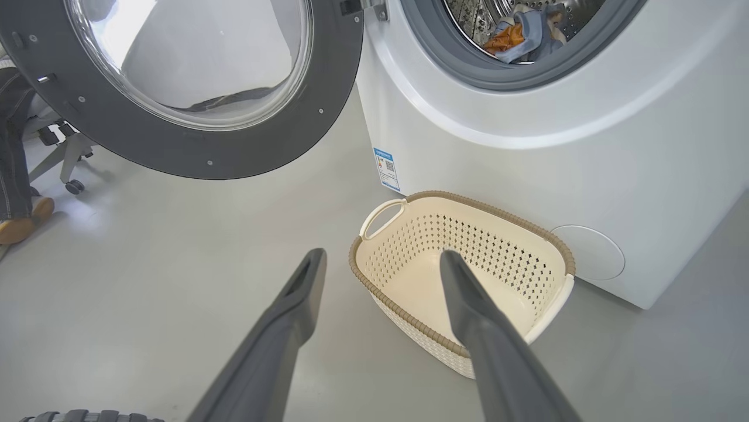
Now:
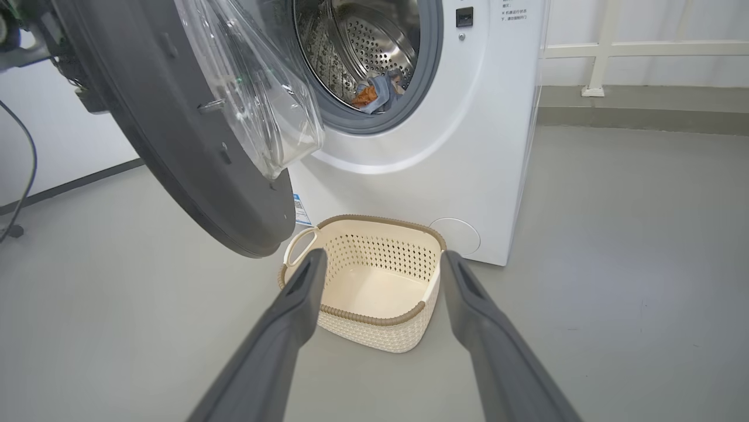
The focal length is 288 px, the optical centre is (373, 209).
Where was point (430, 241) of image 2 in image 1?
[548, 252]
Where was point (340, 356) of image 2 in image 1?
[401, 353]
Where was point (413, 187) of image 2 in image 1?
[545, 176]
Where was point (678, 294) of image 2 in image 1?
out of view
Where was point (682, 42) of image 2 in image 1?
out of view
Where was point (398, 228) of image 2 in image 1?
[507, 223]
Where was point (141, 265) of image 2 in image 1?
[236, 195]
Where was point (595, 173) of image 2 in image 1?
out of view
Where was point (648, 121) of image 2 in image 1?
out of view
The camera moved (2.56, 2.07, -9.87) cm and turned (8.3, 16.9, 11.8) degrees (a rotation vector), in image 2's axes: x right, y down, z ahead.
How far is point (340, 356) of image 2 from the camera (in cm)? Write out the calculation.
Same point in image 1: (401, 353)
Lens distortion: small
With the camera's turn undone = (401, 353) rotated by (-8.3, -16.9, -11.8) degrees = (351, 409)
Parallax in y = 409 - 356 = 53 px
Pixels from centre = 409 - 209 = 200 px
Depth = (focal length · move down - pixels from centre · move ahead) / parallax = (288 · 2.07 - 200 · (-9.87)) / 53 = (596.16 - (-1974)) / 53 = 2570.16 / 53 = 48.5 cm
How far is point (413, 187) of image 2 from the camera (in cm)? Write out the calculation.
Same point in image 1: (545, 176)
Lens distortion: small
With the camera's turn undone = (545, 176) rotated by (-8.3, -16.9, -11.8) degrees = (439, 197)
Parallax in x = 439 - 413 = 26 px
Pixels from centre = 439 - 373 = 66 px
Depth = (focal length · move right - pixels from centre · move ahead) / parallax = (288 · 2.56 - 66 · (-9.87)) / 26 = (737.28 - (-651.42)) / 26 = 1388.7 / 26 = 53.4 cm
